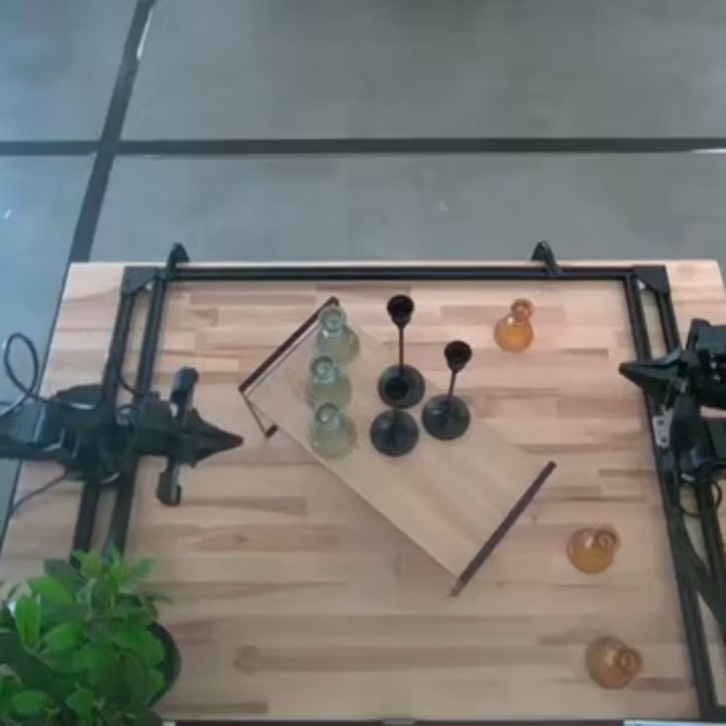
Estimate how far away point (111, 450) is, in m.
0.857
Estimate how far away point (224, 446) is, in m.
0.880
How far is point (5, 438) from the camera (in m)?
0.860
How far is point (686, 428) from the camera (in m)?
0.741
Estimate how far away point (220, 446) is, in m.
0.876
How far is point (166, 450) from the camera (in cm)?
85.7
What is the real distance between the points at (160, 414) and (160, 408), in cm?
0.8
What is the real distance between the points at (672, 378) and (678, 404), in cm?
4.5
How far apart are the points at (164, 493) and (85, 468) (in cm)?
17.6
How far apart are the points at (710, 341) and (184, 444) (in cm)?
66.3
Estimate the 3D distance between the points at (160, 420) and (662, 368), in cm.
64.2
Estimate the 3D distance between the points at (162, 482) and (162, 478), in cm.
0.5
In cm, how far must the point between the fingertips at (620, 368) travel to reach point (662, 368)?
5.1
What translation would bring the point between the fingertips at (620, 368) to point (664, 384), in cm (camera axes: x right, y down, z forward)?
4.4, 2.0, -3.4
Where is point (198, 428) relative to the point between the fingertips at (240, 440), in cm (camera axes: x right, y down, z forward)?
-5.4, -1.8, -1.5
